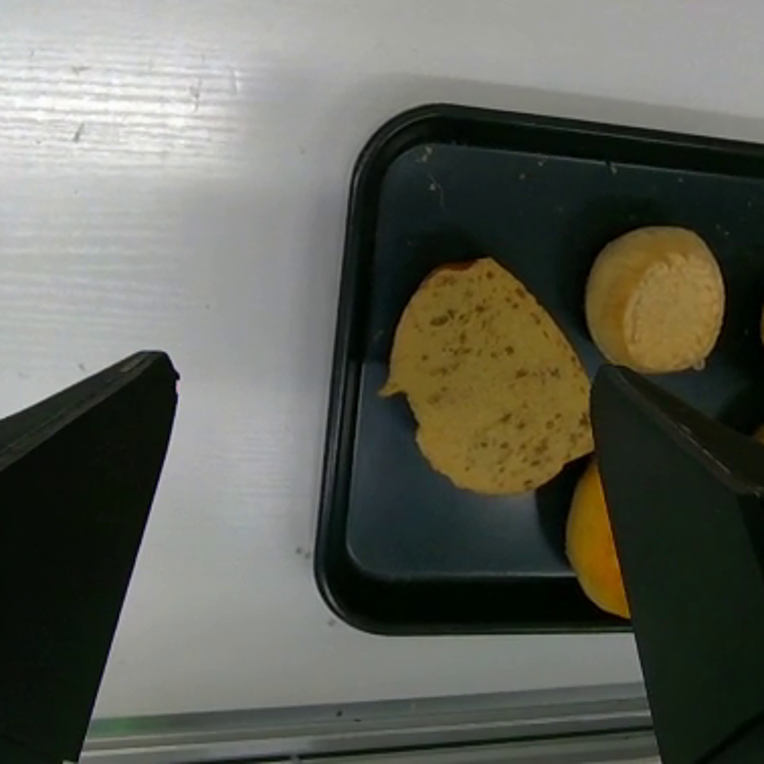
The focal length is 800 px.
Query: in this photo, which way does the small round bun at pixel (655,298) have to slide to end up at the flat brown slice at pixel (494,376): right or left?
Result: left
Query: Looking at the gripper camera image, is the flat brown slice at pixel (494,376) wider than 0.043 metres?
Result: yep
